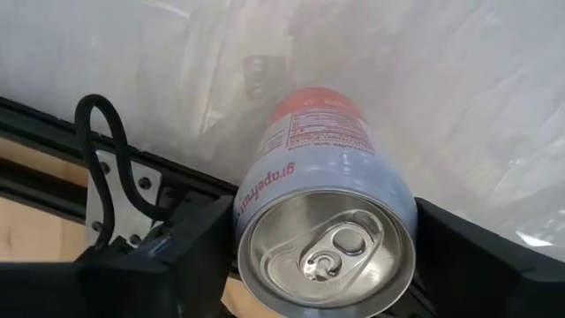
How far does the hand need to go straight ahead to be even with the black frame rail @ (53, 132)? 10.0 cm
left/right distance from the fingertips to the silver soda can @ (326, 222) 0.2 cm right
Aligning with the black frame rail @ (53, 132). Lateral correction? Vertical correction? 17.6 cm left, then 0.6 cm up
